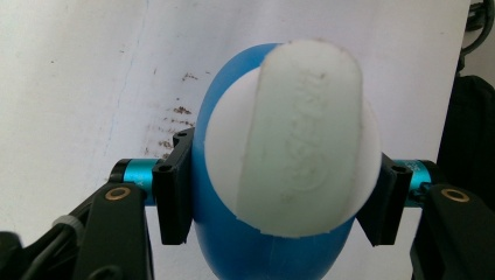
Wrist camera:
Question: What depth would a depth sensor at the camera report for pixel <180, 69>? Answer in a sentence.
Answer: Measured from the camera, pixel <180, 69> is 24.7 centimeters away.

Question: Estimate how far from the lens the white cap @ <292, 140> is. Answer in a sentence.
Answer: The distance from the camera to the white cap @ <292, 140> is 5.8 centimeters.

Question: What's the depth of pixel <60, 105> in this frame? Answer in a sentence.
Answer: From the viewpoint of this photo, pixel <60, 105> is 24.8 centimeters away.

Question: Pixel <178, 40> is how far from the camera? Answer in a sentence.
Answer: Pixel <178, 40> lies at roughly 25.2 centimeters from the camera.

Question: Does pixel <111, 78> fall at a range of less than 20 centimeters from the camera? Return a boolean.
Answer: false

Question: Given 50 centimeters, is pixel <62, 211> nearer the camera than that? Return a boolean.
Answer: true

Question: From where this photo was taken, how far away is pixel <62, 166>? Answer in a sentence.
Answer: Pixel <62, 166> is at a depth of 24.1 centimeters.

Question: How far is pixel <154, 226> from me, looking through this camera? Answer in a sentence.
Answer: The camera is separated from pixel <154, 226> by 23.0 centimeters.

